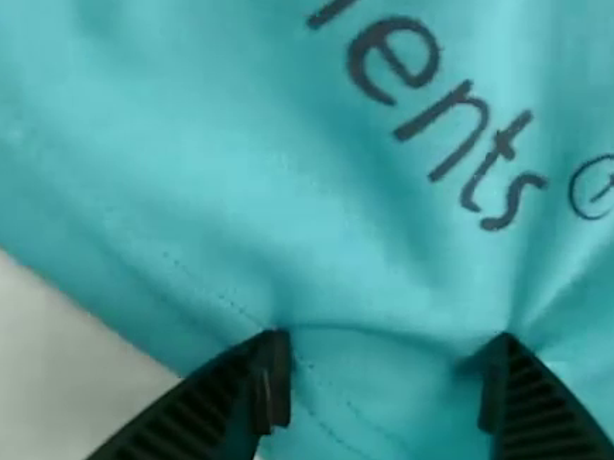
1. Determine the distance from point (82,445) to point (195,219). Give it in m.
0.057 m
2. At what distance from the camera does point (295,20) appear in m?
0.099 m
3. In this picture, how far from the camera is point (195,219) in m?
0.110 m
4. What depth would a depth sensor at the camera report for point (489,196) in m?
0.110 m
5. What's the depth to point (335,150) in m?
0.108 m
